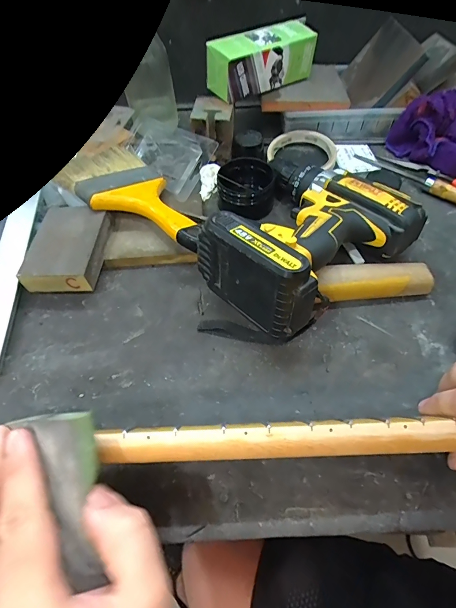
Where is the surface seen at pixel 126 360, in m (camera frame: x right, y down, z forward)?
(-0.094, 0.052, 0.330)

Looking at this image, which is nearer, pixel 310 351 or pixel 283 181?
pixel 310 351

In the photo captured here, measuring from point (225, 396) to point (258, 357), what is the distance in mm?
48

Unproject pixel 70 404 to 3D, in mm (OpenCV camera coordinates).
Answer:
(-136, 87, 308)

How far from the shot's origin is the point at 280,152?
0.513 metres

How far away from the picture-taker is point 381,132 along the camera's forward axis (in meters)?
0.507

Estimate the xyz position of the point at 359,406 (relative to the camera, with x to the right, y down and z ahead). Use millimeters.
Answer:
(111, 86, 300)

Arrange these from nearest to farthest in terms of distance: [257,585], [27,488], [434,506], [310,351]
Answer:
[27,488] < [434,506] < [310,351] < [257,585]

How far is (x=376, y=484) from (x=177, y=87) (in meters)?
0.595

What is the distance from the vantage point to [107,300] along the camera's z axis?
370 mm

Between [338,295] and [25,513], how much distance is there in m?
0.293

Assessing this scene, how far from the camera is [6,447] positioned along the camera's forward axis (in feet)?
0.674

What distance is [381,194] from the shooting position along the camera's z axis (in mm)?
355

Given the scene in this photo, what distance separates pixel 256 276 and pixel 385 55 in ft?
1.385

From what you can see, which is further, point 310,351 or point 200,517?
point 310,351

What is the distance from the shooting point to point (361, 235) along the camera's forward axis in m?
0.348

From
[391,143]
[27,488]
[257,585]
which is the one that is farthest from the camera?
[391,143]

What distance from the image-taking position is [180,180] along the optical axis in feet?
1.513

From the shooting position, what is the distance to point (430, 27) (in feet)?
1.684

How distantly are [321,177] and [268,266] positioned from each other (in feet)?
0.598

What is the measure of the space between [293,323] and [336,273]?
0.095 meters

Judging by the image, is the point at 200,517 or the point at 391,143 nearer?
the point at 200,517

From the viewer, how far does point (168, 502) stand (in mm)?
267
